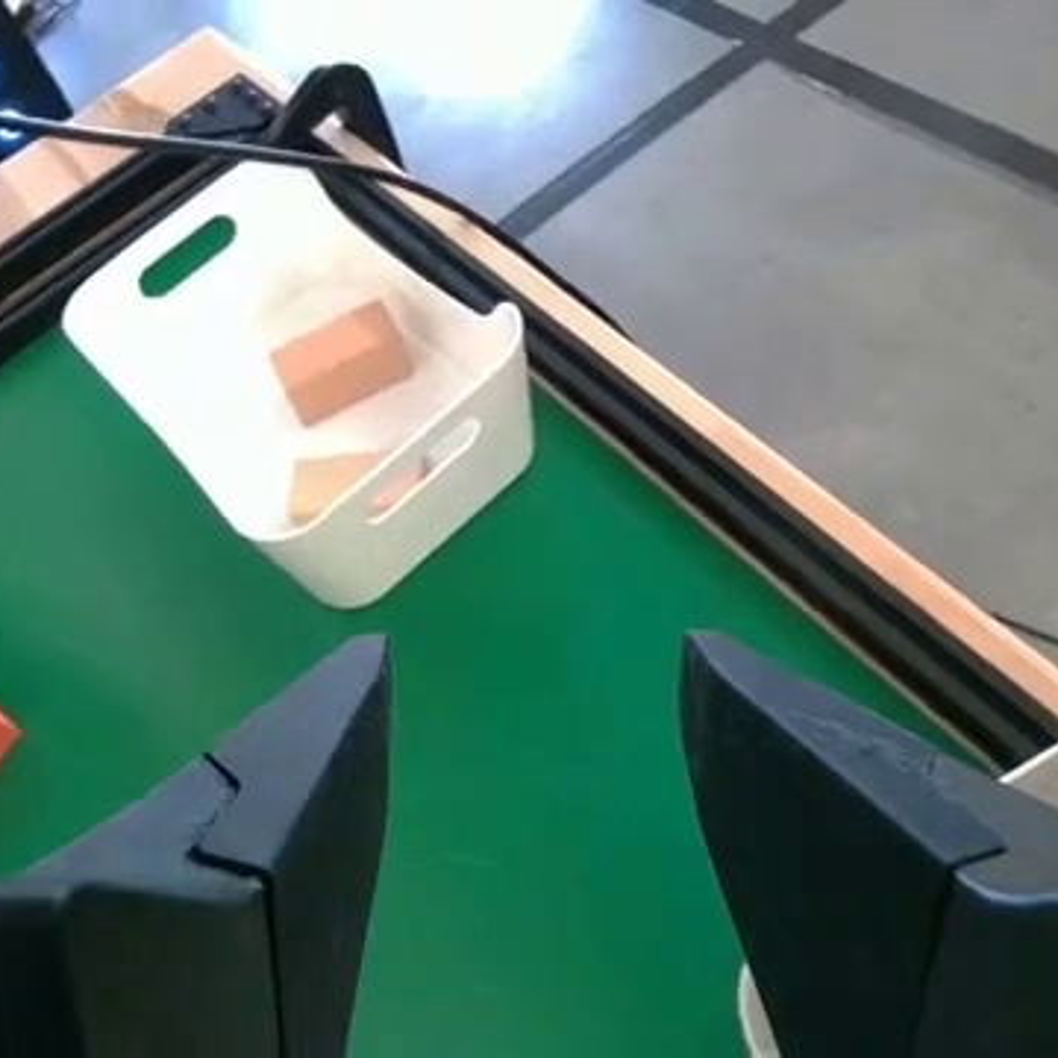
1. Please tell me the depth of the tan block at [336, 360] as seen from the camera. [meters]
0.445 m
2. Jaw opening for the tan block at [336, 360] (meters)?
0.040 m
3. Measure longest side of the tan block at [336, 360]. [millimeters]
58 mm
